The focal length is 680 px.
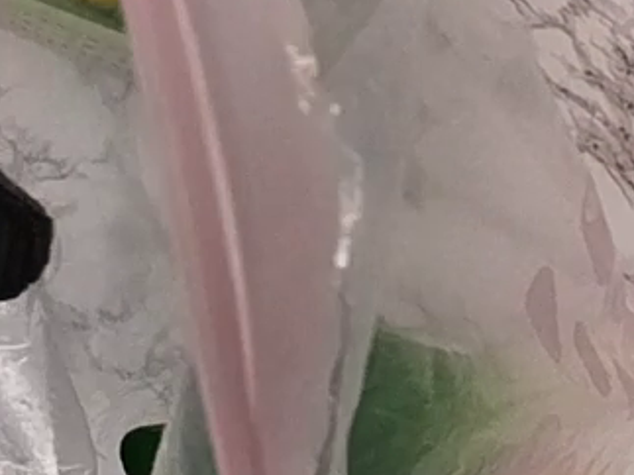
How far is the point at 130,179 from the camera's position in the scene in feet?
1.300

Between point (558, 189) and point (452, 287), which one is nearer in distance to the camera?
point (452, 287)

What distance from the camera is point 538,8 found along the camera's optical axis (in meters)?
0.401

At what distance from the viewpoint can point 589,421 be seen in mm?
314

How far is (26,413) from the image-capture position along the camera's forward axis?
354mm

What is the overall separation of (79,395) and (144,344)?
1.88 inches

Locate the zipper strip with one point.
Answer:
[195,212]

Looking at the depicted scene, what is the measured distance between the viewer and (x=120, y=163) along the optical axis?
40.1 centimetres

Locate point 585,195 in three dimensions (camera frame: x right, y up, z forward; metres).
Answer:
(0.149, 0.023, 0.356)

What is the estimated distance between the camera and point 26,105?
428mm

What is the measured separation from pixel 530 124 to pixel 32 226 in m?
0.324

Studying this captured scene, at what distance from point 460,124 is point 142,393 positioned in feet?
0.745

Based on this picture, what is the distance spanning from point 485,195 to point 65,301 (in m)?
0.244

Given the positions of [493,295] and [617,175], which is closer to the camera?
[493,295]

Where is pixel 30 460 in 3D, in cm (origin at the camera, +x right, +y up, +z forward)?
(-16.0, -12.6, 34.4)

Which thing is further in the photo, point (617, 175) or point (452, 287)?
point (617, 175)

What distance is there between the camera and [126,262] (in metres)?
0.379

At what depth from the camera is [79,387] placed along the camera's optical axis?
35.6cm
